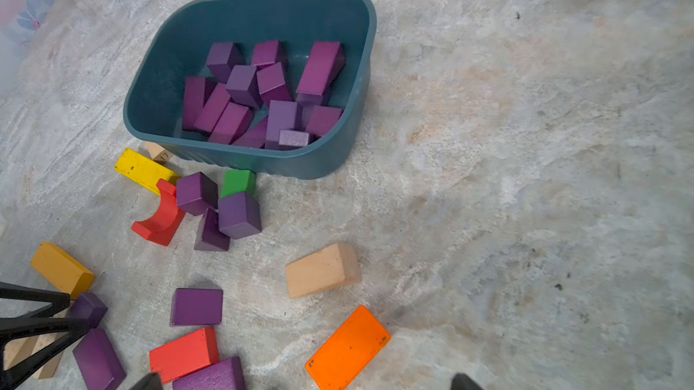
In a copy of this image mirrored top-to-bottom, is the orange block near [361, 336] to the left or right of the purple brick near [214, 384]?
=> Right
If you're looking at the orange block near [361, 336] in the image and want to look at the green cube near [240, 179] next, which way do you shift your gaze, right or left?
=> Left
Of the two upright gridlines in a rule-of-thirds overlay, which one, right or left, is more distant from the purple brick near [214, 384]?
=> Right
Between the red block near [160, 226] and the image centre, which has the smaller pixel x-coordinate, the object or the centre?
=> The object
